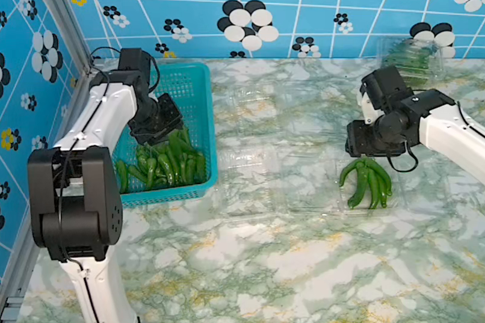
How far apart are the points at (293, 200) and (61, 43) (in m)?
0.718
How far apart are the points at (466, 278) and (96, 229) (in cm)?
70.6
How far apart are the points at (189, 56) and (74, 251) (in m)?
0.747
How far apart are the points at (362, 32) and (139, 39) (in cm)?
61.0
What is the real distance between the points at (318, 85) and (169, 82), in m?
0.400
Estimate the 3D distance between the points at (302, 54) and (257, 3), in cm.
21.5
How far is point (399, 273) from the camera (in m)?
0.866
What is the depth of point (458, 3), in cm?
111.6
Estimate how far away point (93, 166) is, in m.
0.522
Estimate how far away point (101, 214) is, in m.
0.527
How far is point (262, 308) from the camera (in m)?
0.826
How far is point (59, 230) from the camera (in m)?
0.528
